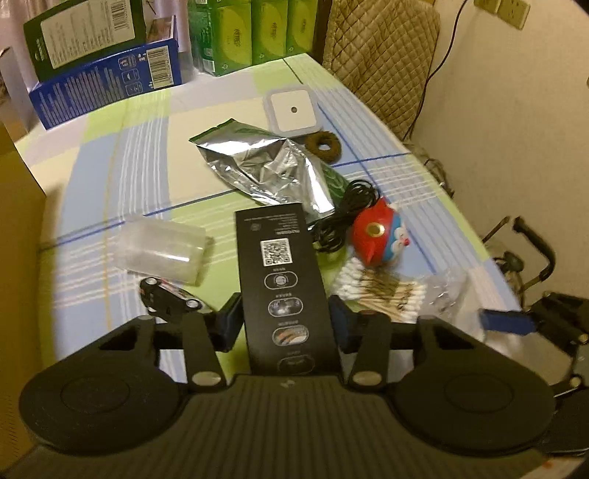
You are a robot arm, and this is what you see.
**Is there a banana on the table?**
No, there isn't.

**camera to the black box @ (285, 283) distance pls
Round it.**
14 cm.

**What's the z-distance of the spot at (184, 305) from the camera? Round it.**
18 cm.

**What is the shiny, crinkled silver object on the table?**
It is a foil bag.

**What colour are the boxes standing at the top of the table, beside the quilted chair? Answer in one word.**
Green

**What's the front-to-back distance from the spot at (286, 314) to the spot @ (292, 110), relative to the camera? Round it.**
18 cm.

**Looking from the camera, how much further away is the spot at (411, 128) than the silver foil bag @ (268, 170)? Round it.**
59 cm.

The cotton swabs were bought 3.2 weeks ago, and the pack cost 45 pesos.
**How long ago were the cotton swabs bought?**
The cotton swabs were bought 3.2 weeks ago.

